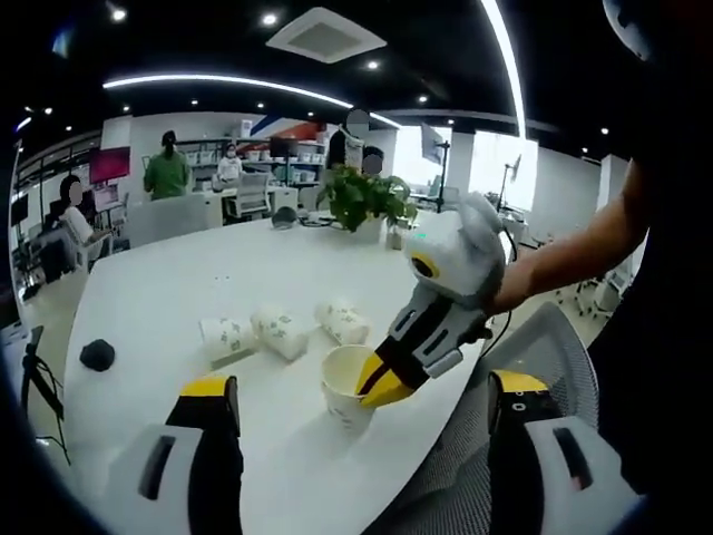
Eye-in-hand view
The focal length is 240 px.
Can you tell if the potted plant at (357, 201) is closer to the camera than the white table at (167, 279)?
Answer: No
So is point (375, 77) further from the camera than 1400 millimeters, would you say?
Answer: Yes
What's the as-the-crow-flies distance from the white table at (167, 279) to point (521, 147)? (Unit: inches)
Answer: 242.1 inches
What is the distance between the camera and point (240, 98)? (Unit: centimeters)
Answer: About 361.4 centimeters from the camera.
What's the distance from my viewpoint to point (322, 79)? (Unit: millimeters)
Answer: Looks like 3312 millimeters.
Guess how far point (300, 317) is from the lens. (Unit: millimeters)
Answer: I'd say 449 millimeters.
